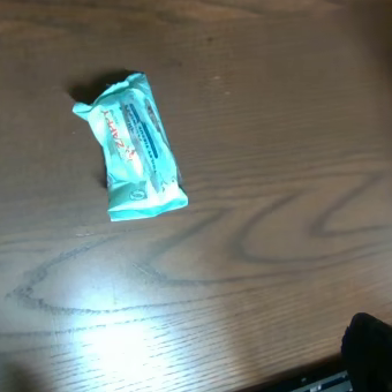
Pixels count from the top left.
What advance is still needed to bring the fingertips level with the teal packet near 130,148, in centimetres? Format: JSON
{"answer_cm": 22.2}
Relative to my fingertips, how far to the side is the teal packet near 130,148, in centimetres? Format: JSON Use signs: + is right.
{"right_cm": -2.7}
